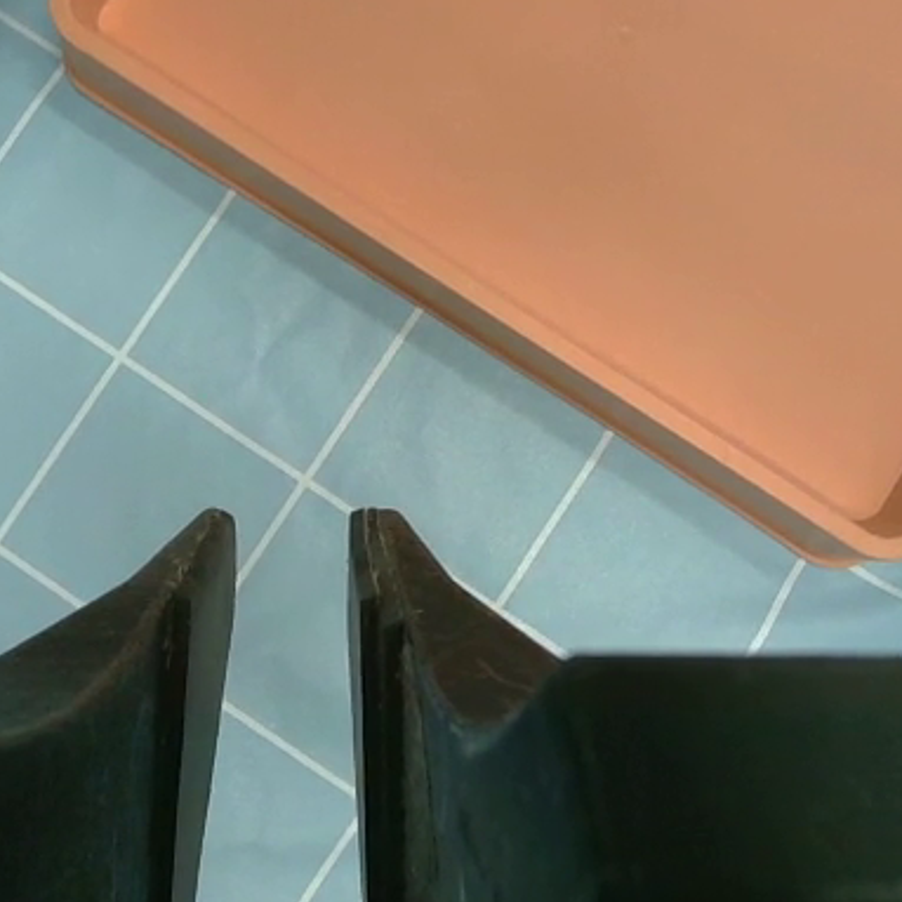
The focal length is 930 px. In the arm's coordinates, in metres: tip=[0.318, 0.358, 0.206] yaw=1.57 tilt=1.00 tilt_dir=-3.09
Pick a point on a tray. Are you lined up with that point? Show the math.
Tray: at (719, 128)
Going straight down, the gripper lands at: (342, 528)
Error right in the picture ≈ 0.135 m
Error up in the picture ≈ 0.140 m
Picture right, in the arm's axes = (cos(yaw), sin(yaw)) = (cos(1.57), sin(1.57)) = (0.001, 1.000)
Picture up, in the arm's axes = (-sin(yaw), cos(yaw)) = (-1.000, 0.001)
Move = error right * picture right + error up * picture up = 0.135 * (0.001, 1.000) + 0.140 * (-1.000, 0.001) = (-0.140, 0.135) m
Target = tip + move = (0.318, 0.358) + (-0.140, 0.135) = (0.178, 0.493) m
Distance to move = sqrt((-0.140)^2 + 0.135^2) = 0.194 m
Lined up (within 0.02 m)? 0.194 >= 0.02, so no
